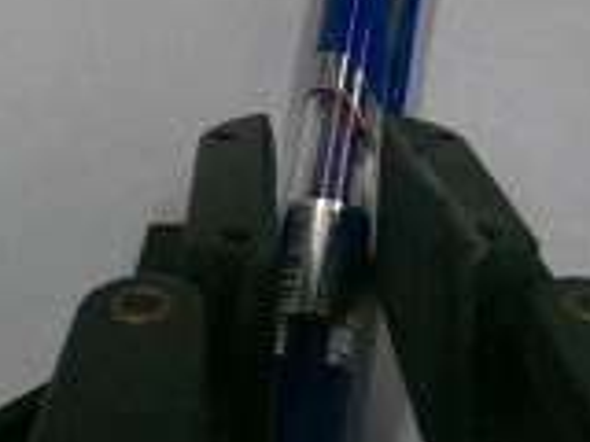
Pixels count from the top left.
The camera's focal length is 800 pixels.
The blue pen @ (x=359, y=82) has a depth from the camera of 10.3 centimeters.
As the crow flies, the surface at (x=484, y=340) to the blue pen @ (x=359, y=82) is 3.9 centimeters.
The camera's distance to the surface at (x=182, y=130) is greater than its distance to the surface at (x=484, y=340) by 4.2 centimeters.
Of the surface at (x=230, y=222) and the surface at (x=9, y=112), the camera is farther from the surface at (x=9, y=112).
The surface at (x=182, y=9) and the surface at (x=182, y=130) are 2.2 centimeters apart.
